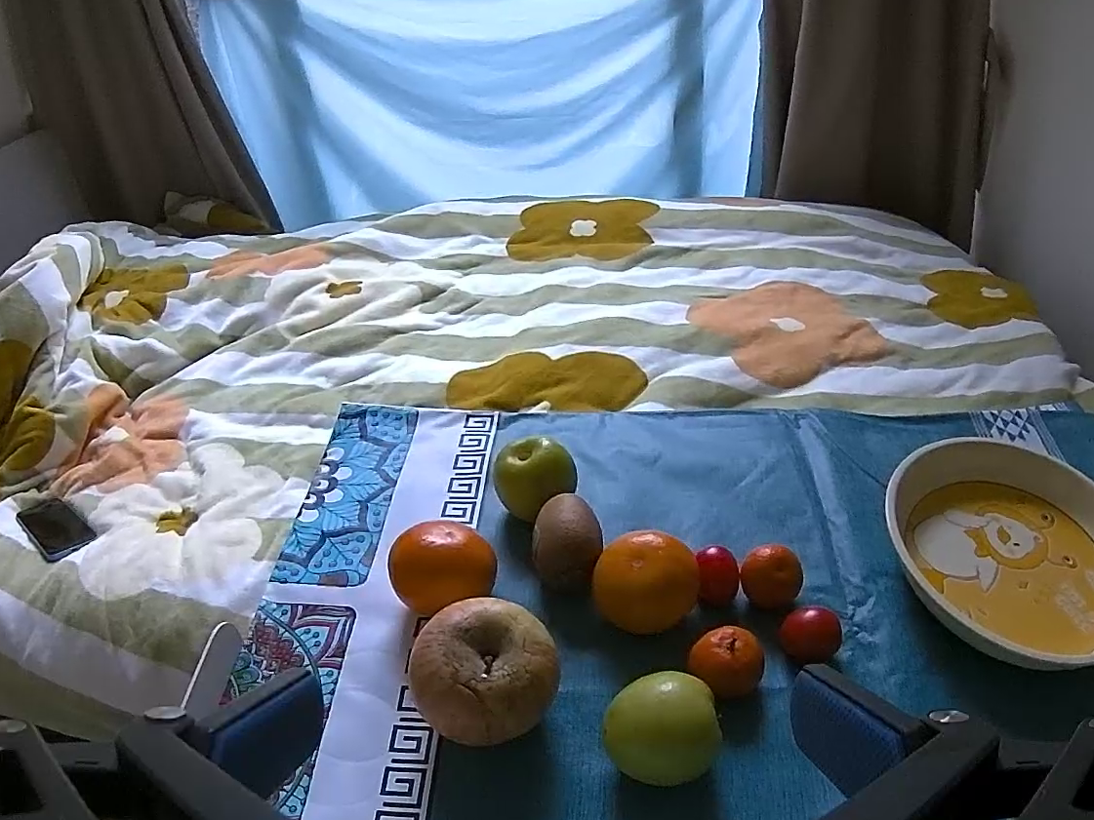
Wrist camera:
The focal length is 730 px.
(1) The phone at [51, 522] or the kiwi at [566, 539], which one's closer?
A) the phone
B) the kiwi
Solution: B) the kiwi
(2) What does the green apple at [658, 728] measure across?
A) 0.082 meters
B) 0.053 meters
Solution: B) 0.053 meters
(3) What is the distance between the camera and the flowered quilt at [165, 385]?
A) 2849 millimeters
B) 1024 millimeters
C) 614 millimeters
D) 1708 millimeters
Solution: B) 1024 millimeters
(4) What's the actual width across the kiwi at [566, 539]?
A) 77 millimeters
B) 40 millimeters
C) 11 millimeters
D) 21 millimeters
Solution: B) 40 millimeters
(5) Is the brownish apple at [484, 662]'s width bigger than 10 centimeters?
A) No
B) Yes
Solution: A) No
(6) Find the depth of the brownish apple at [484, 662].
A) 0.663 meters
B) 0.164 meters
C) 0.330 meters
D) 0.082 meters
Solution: C) 0.330 meters
